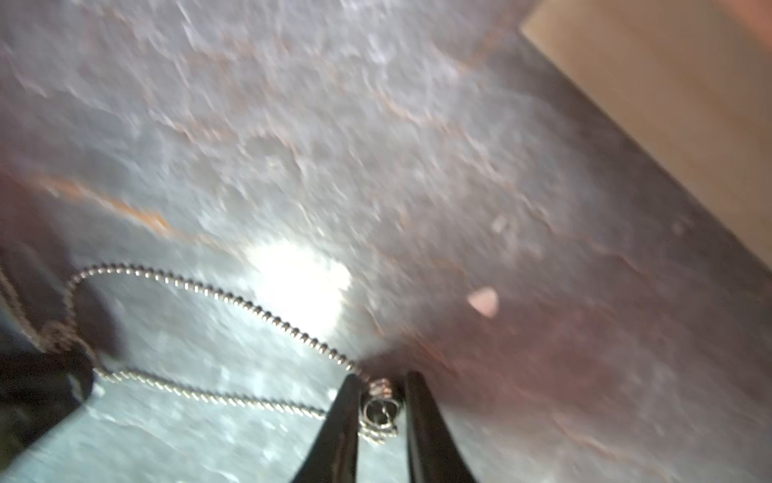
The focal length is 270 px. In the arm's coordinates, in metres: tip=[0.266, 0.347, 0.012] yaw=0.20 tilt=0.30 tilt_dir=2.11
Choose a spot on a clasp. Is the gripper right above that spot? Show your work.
Clasp: at (379, 407)
Going straight down, the gripper lands at: (382, 391)
Gap right in the picture ~ -0.001 m
Gap up in the picture ~ -0.006 m
Picture right, in the arm's axes = (cos(yaw), sin(yaw)) = (cos(0.20), sin(0.20)) = (0.980, 0.199)
Picture up, in the arm's axes = (-sin(yaw), cos(yaw)) = (-0.199, 0.980)
Move = gap right * picture right + gap up * picture up = -0.001 * (0.980, 0.199) + (-0.006) * (-0.199, 0.980) = (0.000, -0.006) m
New position = tip + move = (0.266, 0.347) + (0.000, -0.006) = (0.266, 0.341) m
Distance to move = sqrt(0.000**2 + (-0.006)**2) = 0.006 m
Lined up (within 0.02 m)? 0.006 < 0.02, so yes
